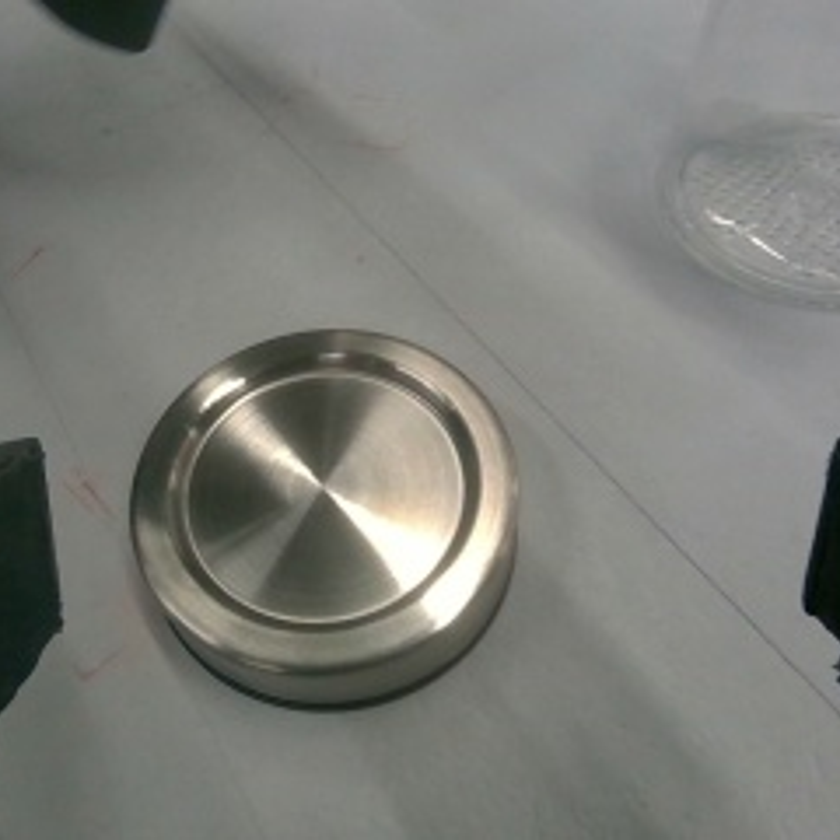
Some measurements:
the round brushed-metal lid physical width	7 cm
